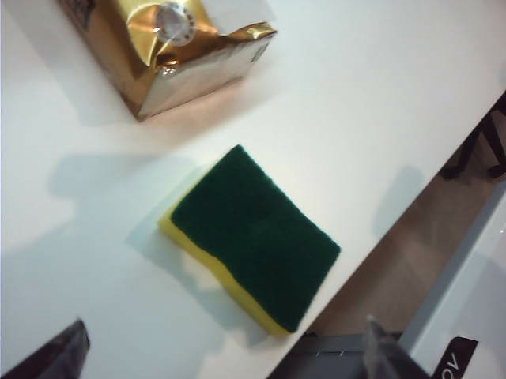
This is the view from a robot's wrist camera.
Would you agree or disagree with calling it a mistake to say the gold tissue pack is right of the gripper from the camera's view? Answer: Agree
Which is nearer to bumping into the bottom border of the picture: the sponge or the gold tissue pack? Answer: The sponge
Would a rightward sideways sweep of the gripper, in the camera's view, be the direction that could clip the gold tissue pack? Answer: No
